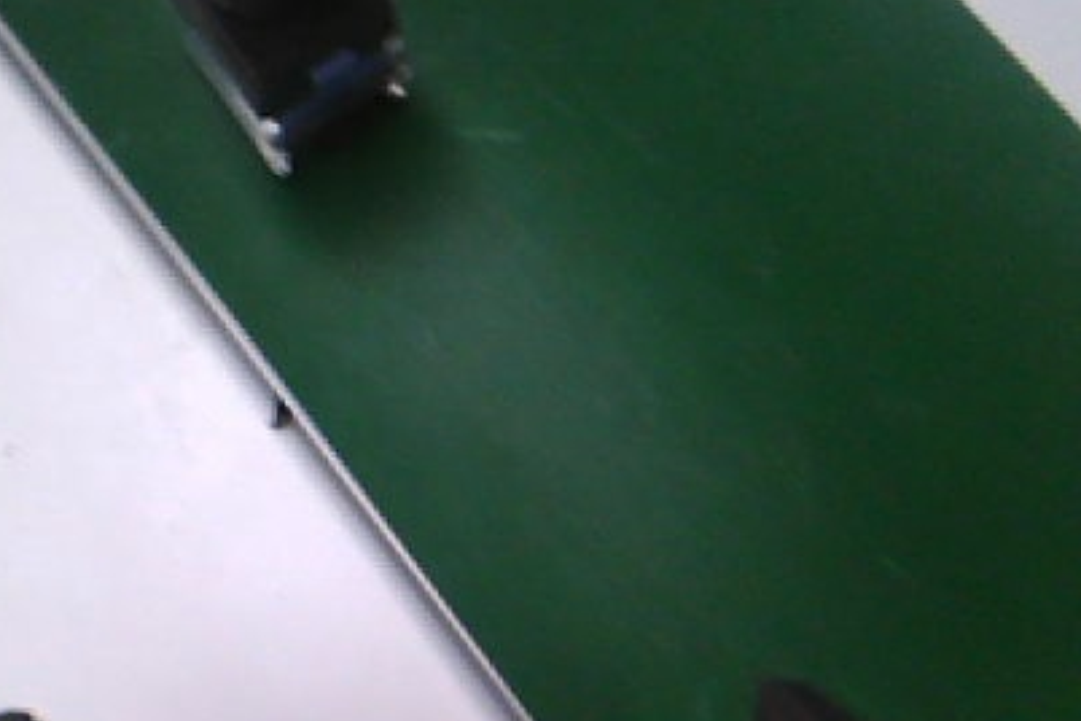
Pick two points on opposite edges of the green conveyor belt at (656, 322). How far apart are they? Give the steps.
Physical size ≈ 14.5 cm
Edges: (392, 523), (1007, 57)
Apparent size = √((1007 − 392)² + (523 − 57)²) = 772 px
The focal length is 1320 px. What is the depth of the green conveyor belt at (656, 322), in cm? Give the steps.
Depth = focal length × physical size ÷ apparent size = 1320 × 14.5 ÷ 772 = 24.8 cm
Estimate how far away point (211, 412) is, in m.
0.312
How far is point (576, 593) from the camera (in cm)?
23.4
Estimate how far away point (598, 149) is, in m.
0.249
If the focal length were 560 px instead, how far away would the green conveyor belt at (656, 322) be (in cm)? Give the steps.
Depth = focal length × physical size ÷ apparent size = 560 × 14.5 ÷ 772 = 10.5 cm
